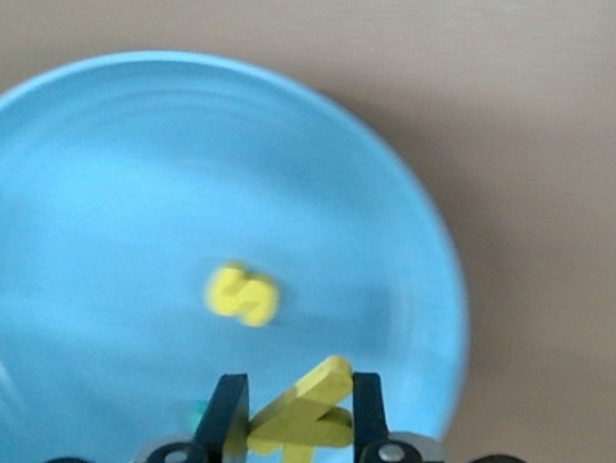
Find the distance between pixel 332,410 and the camera.

About 15.8 cm

Find the distance between pixel 502,40 and the camera.

About 19.6 cm

Checking: how far is pixel 547,236 from my camera right now?

About 21.6 cm

From this vantage point, how far off is pixel 463,52?

About 19.8 cm

Is pixel 31,66 out past 50 cm from the camera? (Y/N)

N

How far is pixel 444,61 from where the picture was taken?

About 19.9 cm

